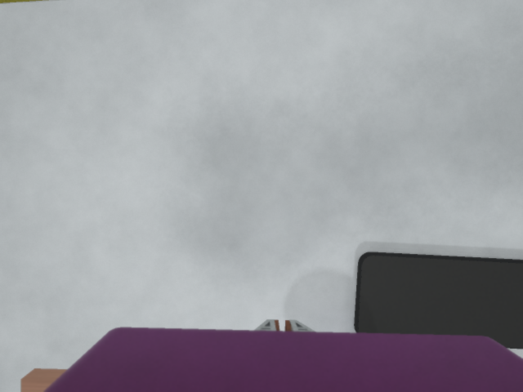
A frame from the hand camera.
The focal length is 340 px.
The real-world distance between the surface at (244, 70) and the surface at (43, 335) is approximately 303mm.
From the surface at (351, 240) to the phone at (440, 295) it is 89mm.
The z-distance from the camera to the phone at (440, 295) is 295mm.
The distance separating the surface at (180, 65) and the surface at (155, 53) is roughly 24mm.
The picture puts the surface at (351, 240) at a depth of 303mm.
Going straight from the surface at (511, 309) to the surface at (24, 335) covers 435mm.
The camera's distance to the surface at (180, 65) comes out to 298mm.
